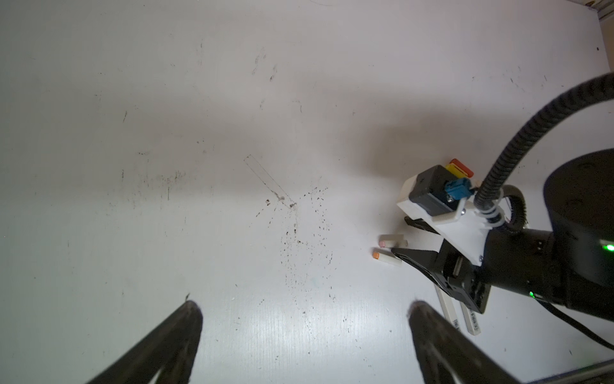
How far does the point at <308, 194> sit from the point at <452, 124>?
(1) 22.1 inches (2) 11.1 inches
(2) 11.1 inches
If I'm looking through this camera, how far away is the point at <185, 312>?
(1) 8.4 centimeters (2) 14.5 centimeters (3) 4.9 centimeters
(1) 8.4 centimeters
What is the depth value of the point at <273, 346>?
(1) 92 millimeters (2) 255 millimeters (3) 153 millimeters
(2) 255 millimeters
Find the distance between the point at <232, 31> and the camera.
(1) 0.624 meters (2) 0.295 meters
(2) 0.295 meters
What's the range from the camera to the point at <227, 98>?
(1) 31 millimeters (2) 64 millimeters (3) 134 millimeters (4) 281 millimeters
(4) 281 millimeters
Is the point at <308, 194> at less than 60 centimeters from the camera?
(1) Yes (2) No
(1) Yes
